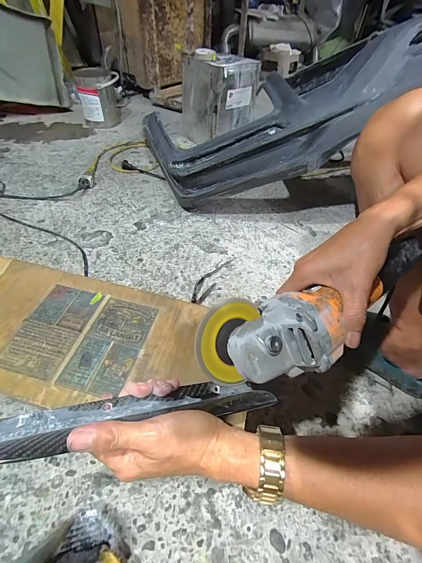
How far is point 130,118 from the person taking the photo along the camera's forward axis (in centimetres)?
146.5

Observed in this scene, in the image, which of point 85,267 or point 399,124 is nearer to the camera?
point 399,124

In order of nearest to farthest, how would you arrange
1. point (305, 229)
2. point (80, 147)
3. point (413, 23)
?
1. point (413, 23)
2. point (305, 229)
3. point (80, 147)

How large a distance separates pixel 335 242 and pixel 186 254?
0.50 meters

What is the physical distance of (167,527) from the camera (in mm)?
371

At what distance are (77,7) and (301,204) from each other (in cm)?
196.3

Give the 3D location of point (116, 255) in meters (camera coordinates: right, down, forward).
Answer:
(-0.250, -0.067, 0.719)

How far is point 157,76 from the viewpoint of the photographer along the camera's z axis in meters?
1.49

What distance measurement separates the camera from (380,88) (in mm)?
567

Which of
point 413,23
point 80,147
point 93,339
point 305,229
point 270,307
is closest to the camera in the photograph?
point 270,307

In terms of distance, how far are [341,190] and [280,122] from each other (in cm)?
52.7

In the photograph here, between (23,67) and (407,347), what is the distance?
180.5 cm

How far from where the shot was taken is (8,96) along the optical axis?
50.75 inches

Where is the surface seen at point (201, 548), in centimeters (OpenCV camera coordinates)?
(-1.3, 35.2, 36.0)

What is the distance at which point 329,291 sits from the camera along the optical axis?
10.68 inches

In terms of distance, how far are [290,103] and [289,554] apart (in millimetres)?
805

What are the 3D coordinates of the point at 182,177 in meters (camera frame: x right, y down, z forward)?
(-0.082, -0.294, 0.776)

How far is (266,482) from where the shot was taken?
205mm

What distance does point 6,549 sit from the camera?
0.35 meters

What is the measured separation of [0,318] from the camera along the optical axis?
1.158ft

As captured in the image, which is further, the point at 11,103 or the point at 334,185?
the point at 11,103

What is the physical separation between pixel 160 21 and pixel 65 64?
622 mm

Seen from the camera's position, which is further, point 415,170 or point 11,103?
point 11,103
